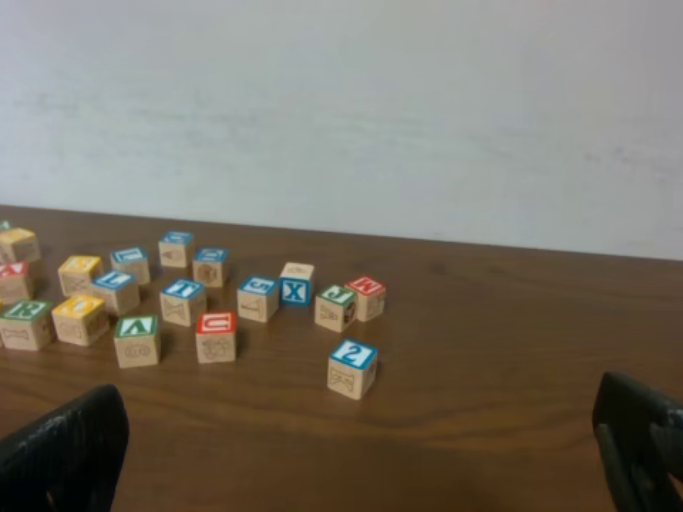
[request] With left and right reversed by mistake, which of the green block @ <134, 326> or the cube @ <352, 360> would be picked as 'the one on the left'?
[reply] the cube
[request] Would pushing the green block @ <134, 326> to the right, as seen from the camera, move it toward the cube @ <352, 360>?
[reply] yes
